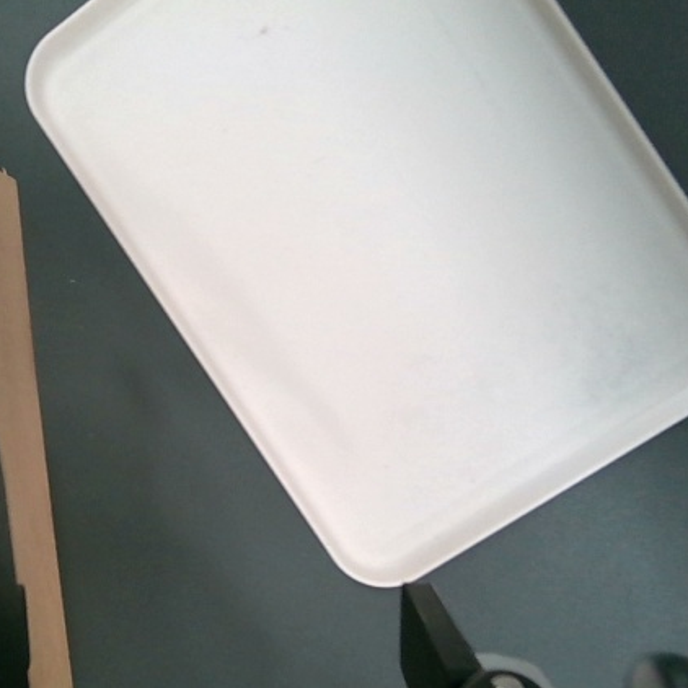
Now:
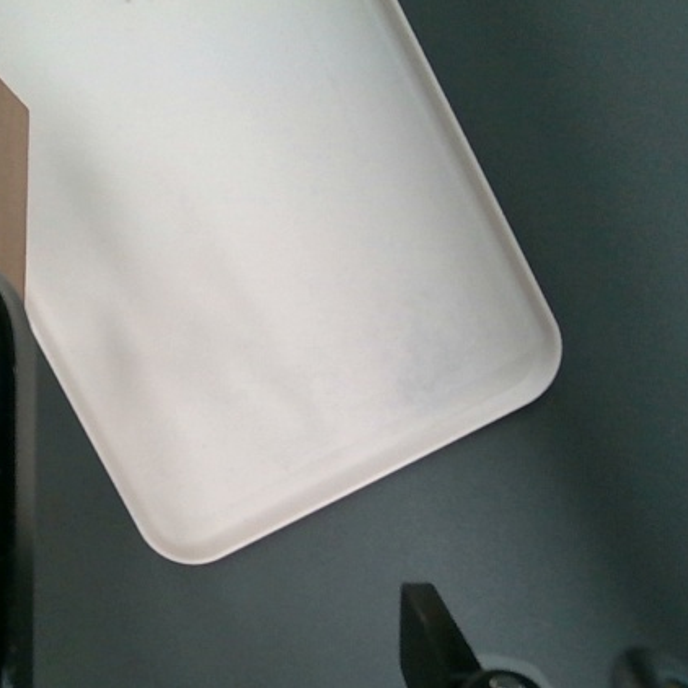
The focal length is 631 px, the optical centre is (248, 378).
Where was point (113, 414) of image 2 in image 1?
[292, 444]
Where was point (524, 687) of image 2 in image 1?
on the gripper
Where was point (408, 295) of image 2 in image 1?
[585, 292]
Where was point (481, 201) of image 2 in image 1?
[656, 184]
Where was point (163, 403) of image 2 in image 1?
[342, 428]
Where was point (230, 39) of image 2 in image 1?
[374, 56]
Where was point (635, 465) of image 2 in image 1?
out of view
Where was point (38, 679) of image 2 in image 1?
out of view
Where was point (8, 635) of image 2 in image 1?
on the gripper
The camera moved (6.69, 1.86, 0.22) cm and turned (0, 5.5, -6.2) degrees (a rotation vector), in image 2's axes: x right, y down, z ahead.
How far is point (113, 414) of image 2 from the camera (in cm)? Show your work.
Match in image 1: (292, 444)
Lens distortion: small
Corrected for the turn = (292, 444) rotated by (0, -5.5, 6.2) degrees = (224, 445)
Disparity in x = 224 - 113 = 111 px
Pixels from centre = 224 - 248 = -24 px
Depth = (focal length × move right - pixels from centre × move ahead) / disparity = (631 × 6.69 - (-24) × 0.22) / 111 = (4221.39 - (-5.28)) / 111 = 4226.67 / 111 = 38.1 cm
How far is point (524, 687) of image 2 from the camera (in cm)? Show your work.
Match in image 1: it moves with the camera, so can't triangulate
Depth by eye ≈ 9.4 cm
